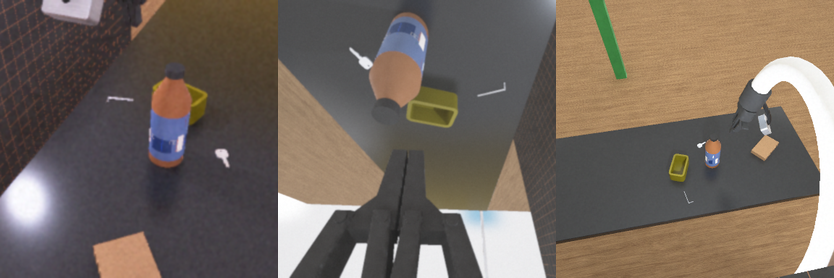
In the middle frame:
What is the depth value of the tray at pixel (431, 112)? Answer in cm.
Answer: About 42.6 centimetres.
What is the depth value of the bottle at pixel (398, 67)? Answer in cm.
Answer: About 20.0 centimetres.
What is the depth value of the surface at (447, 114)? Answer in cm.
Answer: About 42.8 centimetres.
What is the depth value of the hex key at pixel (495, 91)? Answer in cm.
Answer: About 36.5 centimetres.
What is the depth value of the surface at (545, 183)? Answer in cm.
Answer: About 89.6 centimetres.
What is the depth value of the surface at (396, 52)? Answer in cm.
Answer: About 20.9 centimetres.
